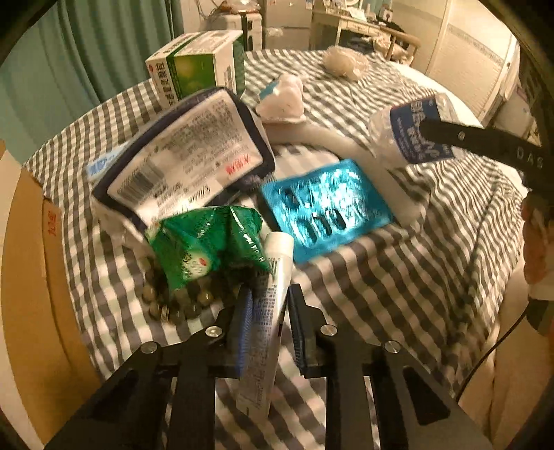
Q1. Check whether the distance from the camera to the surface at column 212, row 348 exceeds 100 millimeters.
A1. no

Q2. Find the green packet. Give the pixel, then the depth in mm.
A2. column 208, row 242, 106 millimeters

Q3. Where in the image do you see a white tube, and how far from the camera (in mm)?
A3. column 268, row 322, 102 millimeters

